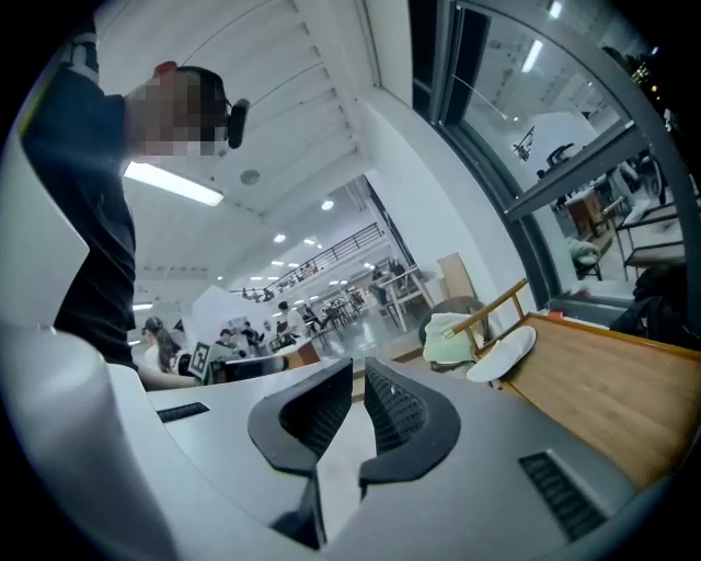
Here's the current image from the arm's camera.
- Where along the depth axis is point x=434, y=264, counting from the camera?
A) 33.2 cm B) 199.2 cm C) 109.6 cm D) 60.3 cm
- B
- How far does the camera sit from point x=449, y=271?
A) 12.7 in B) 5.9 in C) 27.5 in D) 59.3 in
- D
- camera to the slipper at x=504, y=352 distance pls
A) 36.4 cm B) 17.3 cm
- A
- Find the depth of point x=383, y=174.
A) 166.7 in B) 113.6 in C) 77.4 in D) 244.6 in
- C
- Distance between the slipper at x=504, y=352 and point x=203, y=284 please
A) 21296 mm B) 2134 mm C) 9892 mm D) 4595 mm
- D
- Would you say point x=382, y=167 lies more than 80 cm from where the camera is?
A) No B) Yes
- B
